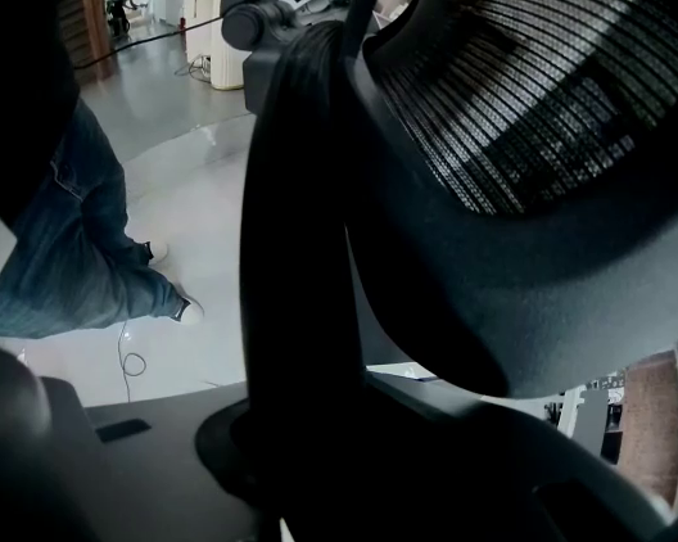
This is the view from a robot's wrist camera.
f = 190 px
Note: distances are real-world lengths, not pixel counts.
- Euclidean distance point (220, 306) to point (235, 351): 0.232 m.
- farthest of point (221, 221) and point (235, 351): Point (221, 221).
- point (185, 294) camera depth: 0.833 m.
